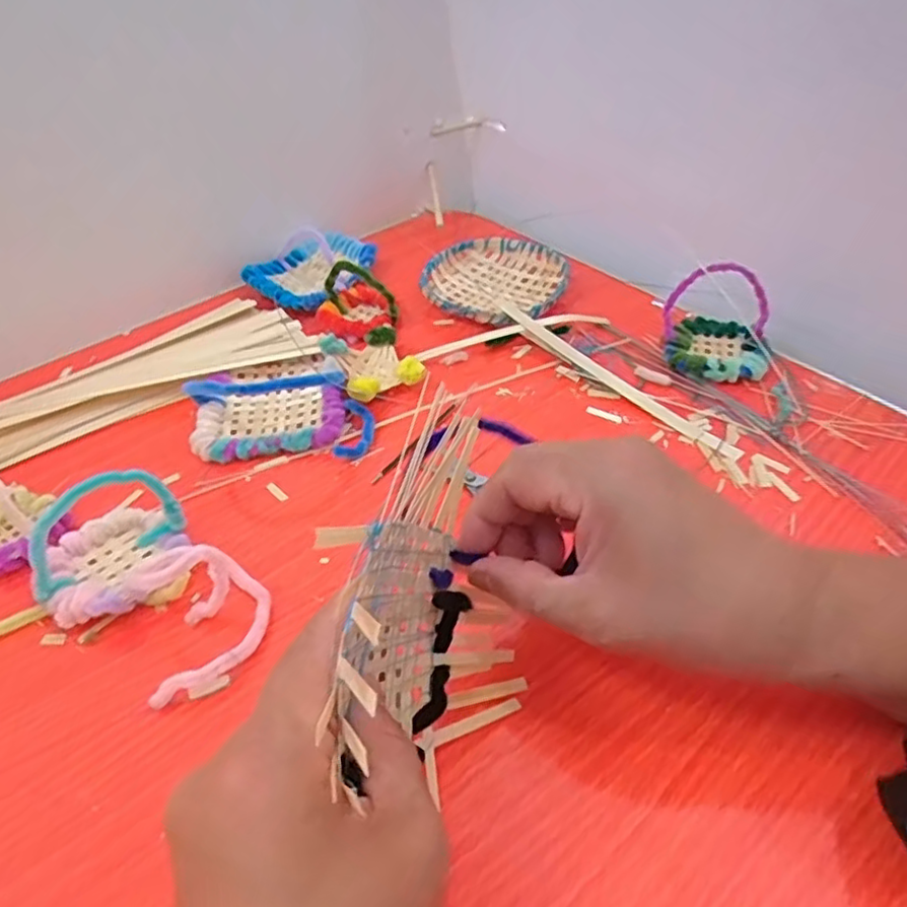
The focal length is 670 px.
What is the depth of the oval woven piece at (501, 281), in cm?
52.3
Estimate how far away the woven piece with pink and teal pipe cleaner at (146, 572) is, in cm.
31.7
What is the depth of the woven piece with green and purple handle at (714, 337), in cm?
43.7
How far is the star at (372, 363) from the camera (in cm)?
44.5
